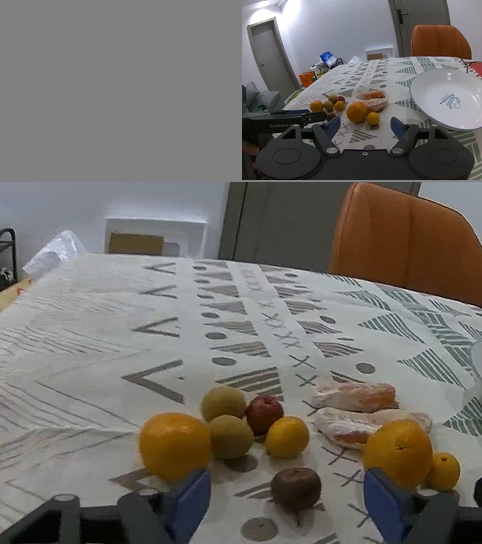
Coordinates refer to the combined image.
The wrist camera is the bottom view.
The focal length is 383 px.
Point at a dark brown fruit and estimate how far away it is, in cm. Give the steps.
Pixel: (296, 489)
Edge pixels: (270, 493), (321, 489)
Apparent span = √((321 - 270)² + (493 - 489)²) = 51 px
Actual span ≈ 2.6 cm
Depth = focal length × actual span / apparent span = 383 × 2.6 / 51 = 19.5 cm
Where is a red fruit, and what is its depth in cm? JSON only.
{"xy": [264, 414], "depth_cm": 23.1}
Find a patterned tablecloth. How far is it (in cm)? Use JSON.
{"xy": [63, 360], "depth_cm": 24.5}
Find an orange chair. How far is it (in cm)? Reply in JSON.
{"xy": [411, 241], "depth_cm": 82.8}
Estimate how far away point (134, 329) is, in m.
0.304
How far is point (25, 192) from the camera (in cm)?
123.4
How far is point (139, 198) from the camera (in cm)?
140.5
